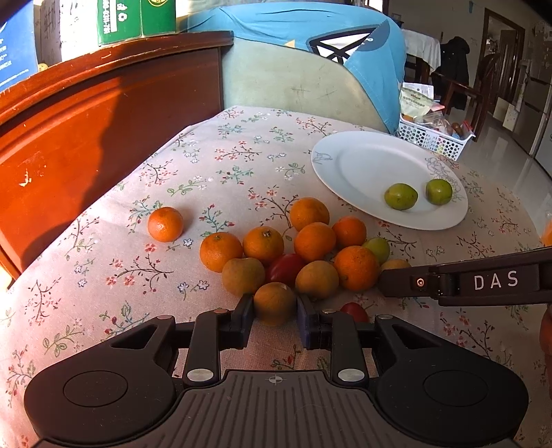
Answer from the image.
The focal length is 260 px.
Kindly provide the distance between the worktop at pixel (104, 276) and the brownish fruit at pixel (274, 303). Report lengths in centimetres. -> 14.8 cm
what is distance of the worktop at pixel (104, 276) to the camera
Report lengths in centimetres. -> 17.9 cm
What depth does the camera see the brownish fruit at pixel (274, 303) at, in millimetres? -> 140 mm
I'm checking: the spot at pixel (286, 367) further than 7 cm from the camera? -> yes
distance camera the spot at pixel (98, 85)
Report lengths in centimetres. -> 19.9 cm
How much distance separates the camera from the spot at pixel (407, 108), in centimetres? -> 98.9 cm
